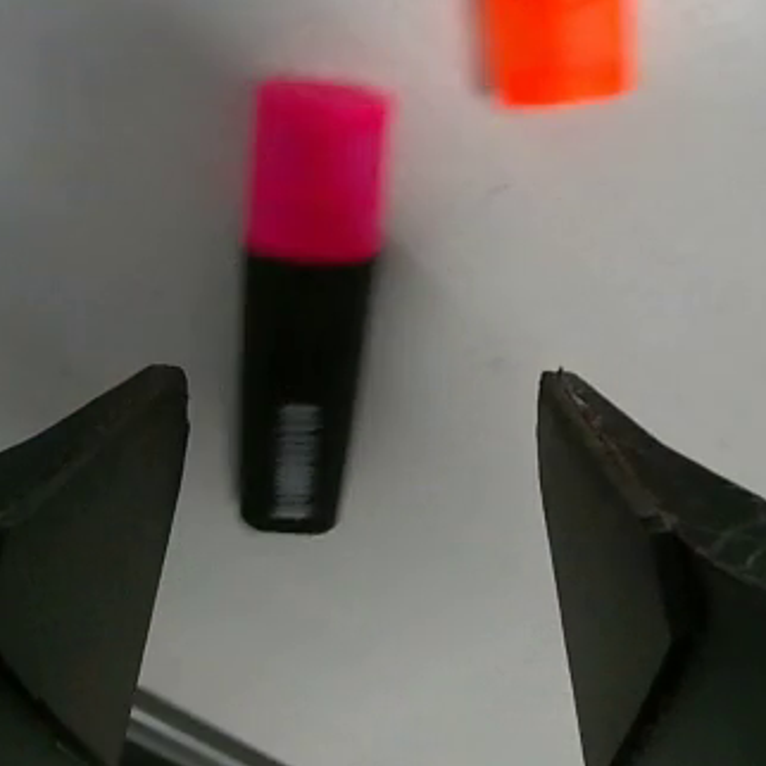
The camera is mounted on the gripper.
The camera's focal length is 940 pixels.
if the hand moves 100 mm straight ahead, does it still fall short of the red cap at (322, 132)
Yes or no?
no
